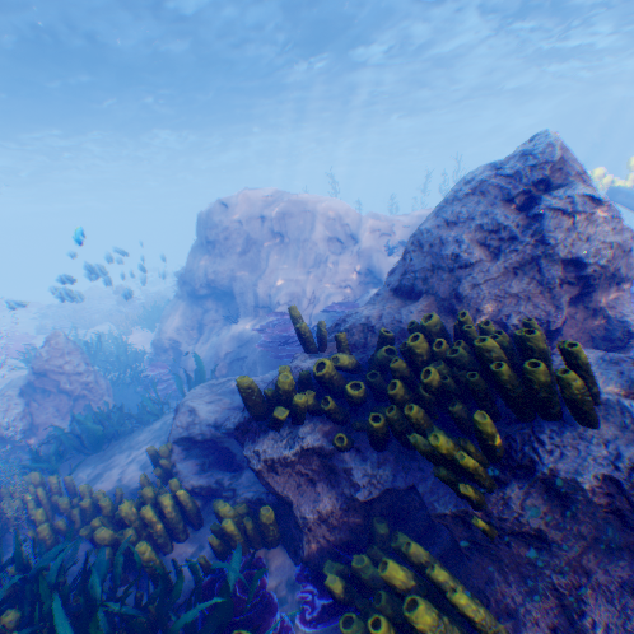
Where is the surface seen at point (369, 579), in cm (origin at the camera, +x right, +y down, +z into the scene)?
(42, 214, 322)

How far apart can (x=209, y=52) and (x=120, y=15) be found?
15.4 ft

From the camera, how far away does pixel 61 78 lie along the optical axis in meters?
20.2

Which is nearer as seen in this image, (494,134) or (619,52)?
(619,52)

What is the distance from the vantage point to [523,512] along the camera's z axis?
2.84 m

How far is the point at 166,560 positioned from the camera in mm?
4436

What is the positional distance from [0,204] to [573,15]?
67987 mm

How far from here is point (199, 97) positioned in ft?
82.7

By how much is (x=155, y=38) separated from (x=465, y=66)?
17931mm

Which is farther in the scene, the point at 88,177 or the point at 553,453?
the point at 88,177

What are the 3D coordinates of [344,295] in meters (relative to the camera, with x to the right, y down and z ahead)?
(0.75, -0.56, 11.77)

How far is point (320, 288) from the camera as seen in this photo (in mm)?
11779

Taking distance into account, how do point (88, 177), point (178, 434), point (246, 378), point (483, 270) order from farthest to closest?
point (88, 177) > point (178, 434) > point (483, 270) > point (246, 378)

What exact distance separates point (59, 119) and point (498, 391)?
104 ft

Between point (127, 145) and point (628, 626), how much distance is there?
3974 centimetres

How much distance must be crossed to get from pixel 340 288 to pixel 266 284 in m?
2.24

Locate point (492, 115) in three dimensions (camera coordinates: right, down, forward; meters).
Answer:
(15.69, -18.10, 38.88)

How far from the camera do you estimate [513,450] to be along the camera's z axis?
3013 millimetres

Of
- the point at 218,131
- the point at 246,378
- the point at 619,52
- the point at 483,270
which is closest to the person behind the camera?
the point at 246,378

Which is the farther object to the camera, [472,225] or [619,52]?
[619,52]

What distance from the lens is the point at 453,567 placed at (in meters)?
3.34

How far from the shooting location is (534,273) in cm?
422

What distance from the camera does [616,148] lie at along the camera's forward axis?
39.2 metres
